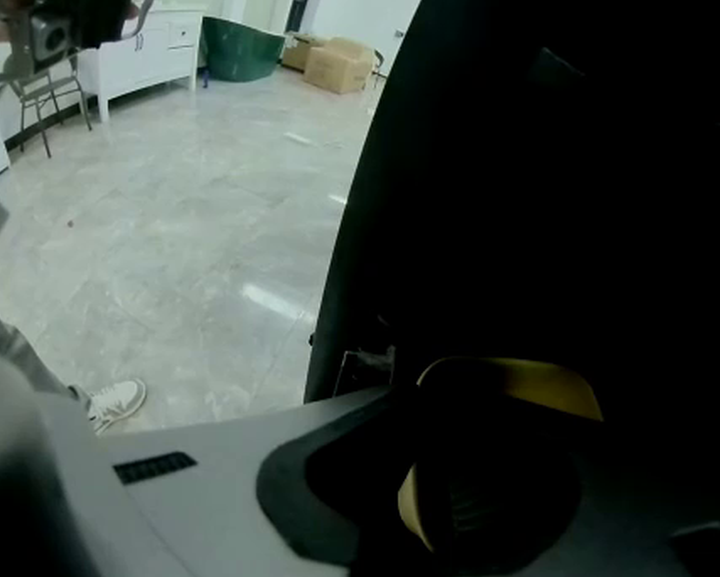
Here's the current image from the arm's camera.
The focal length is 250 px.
- Depth of the point at (306, 110) from the viewer?
Options: 2.36 m | 3.34 m
- 2.36 m
- Depth of the point at (354, 36) from the viewer?
Options: 3.92 m | 6.32 m
- 3.92 m
- Depth of the point at (326, 201) from the viewer?
Options: 2.68 m | 0.82 m | 1.49 m | 4.84 m
- 1.49 m
